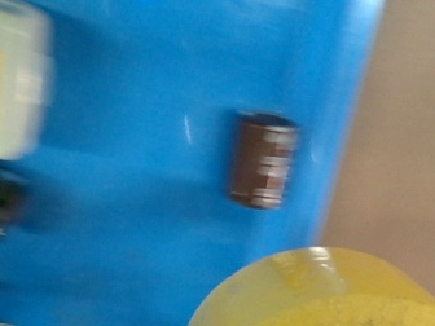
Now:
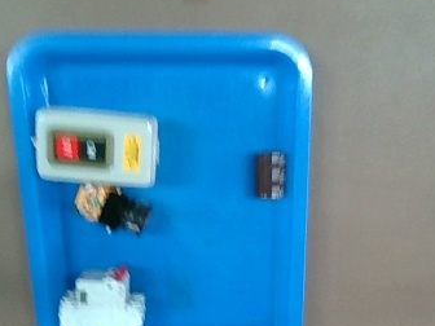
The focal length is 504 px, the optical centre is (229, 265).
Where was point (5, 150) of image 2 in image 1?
out of view
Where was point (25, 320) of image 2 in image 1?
out of view
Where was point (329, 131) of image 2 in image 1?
[382, 91]
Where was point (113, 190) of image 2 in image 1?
out of view
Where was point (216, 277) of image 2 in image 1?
[141, 310]
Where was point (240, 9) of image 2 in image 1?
out of view
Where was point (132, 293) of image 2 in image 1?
out of view
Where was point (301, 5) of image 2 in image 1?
out of view
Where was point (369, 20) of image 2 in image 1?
out of view
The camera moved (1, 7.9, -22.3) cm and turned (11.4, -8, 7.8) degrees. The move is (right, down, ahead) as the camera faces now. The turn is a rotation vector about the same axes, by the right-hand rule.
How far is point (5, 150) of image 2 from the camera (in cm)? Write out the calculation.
Same point in image 1: out of view, so can't triangulate
Depth ≈ 47.2 cm
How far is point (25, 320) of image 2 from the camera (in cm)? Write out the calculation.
Same point in image 1: out of view, so can't triangulate
Depth ≈ 52.5 cm
